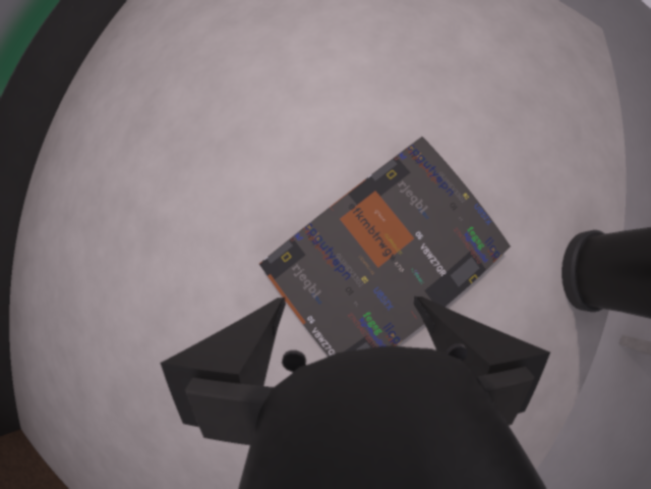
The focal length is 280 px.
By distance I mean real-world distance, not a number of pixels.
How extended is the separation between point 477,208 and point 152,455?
0.51 meters

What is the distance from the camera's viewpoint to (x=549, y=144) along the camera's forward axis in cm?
24.1

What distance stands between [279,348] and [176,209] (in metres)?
0.19

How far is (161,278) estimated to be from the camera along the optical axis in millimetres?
287

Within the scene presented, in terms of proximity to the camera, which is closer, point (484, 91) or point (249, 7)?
point (484, 91)

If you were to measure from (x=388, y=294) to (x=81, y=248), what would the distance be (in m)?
0.42

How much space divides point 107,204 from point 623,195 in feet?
2.28

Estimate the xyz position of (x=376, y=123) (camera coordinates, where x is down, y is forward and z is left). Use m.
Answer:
(-0.123, 0.269, -0.052)

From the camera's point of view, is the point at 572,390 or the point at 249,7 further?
the point at 249,7

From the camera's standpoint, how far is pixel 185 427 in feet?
0.89

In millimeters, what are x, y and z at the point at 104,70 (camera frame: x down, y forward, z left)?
(-326, 347, 416)

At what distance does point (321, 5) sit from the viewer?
293mm

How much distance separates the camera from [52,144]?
35.4cm

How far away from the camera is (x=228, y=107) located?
294 mm

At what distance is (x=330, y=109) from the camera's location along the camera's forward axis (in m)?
0.28

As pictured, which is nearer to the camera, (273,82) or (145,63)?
(273,82)

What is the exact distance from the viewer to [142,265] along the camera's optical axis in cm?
29.3
